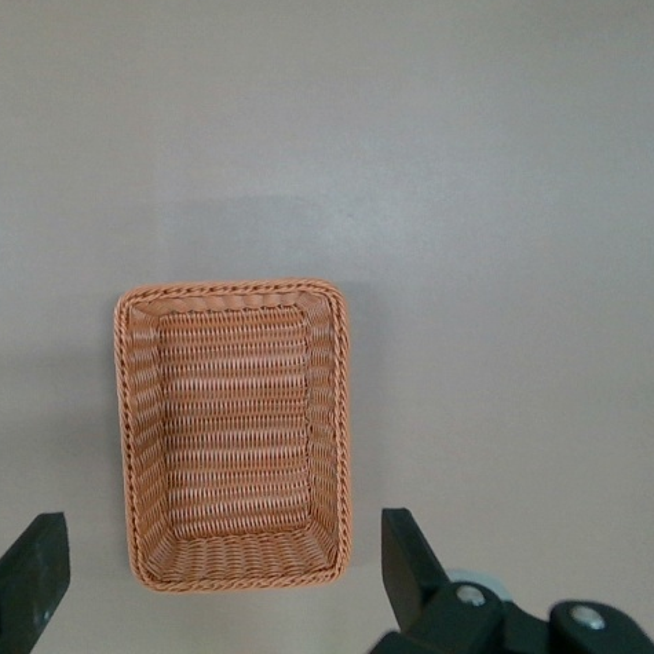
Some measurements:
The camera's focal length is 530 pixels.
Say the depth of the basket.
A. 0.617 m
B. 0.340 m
A.
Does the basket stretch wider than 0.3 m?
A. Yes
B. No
B.
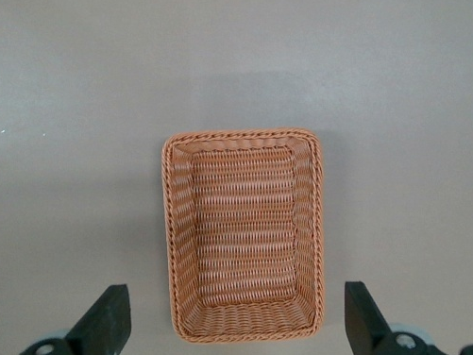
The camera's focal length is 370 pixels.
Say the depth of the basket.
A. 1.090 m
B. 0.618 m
B.
